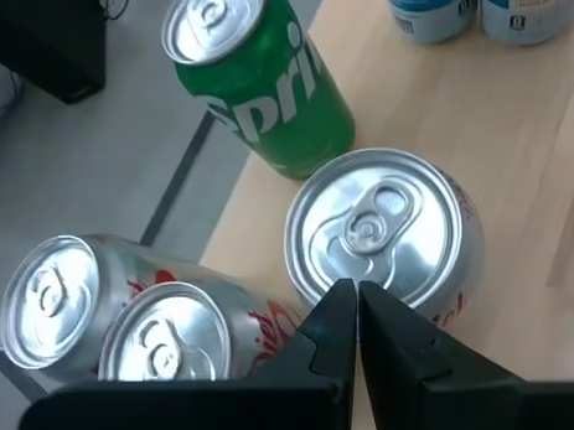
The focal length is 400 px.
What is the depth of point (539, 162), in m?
0.23
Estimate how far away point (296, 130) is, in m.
0.22
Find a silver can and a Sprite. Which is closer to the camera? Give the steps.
Silver can: at (383, 224), depth ≈ 12.6 cm
Sprite: at (251, 68), depth ≈ 17.5 cm
Comparison: 12.6 < 17.5
Closer: silver can
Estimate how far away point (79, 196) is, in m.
1.84
